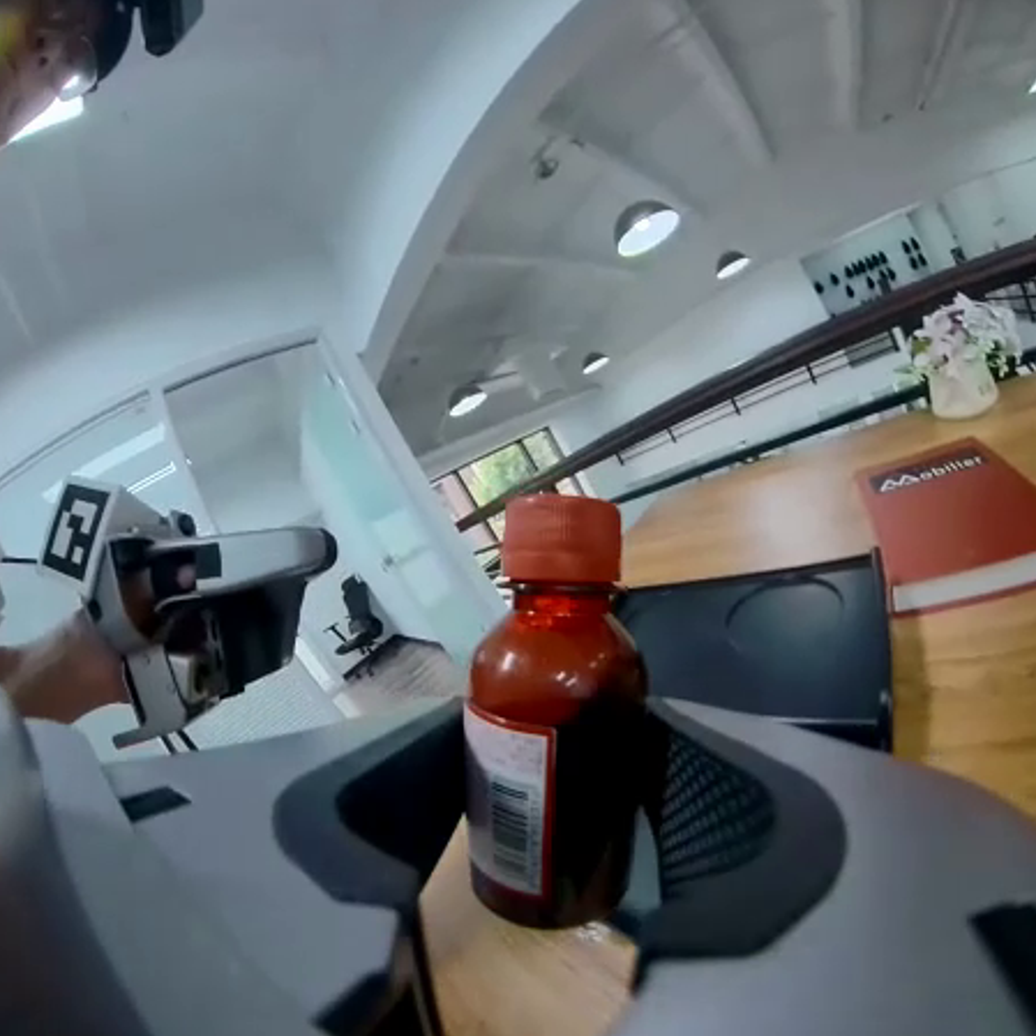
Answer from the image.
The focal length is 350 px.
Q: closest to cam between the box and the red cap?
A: red cap
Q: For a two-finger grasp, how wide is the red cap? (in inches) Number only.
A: 1.2
